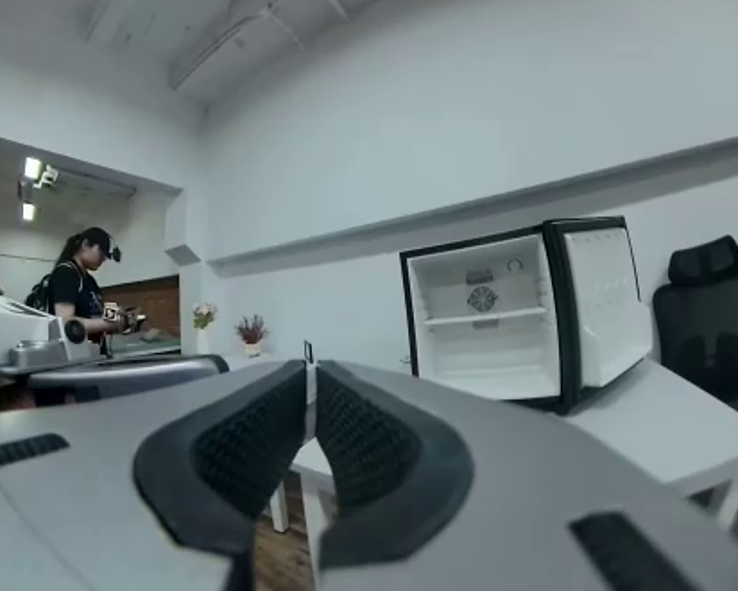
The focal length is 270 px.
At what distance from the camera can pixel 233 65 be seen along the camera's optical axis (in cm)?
163.5

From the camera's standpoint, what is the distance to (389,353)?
1536 millimetres

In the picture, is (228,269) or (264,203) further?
(228,269)

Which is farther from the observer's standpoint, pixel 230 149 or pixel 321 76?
pixel 230 149

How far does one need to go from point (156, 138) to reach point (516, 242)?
8.812ft

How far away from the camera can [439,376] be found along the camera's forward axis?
100.0 centimetres

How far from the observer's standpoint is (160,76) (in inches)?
60.03

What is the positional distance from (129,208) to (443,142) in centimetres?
433.6

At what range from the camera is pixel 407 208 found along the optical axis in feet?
4.481

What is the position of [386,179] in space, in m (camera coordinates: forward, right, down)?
(1.395, 0.110, -0.619)

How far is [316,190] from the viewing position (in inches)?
61.63

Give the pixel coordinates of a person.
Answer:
(86, 291)

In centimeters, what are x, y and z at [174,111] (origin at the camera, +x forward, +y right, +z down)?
(173.2, -180.9, -169.3)

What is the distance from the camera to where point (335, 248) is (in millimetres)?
1657

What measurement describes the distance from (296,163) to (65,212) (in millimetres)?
4991

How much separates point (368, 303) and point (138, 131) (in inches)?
92.08

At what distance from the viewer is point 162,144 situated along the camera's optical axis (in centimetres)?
167.3
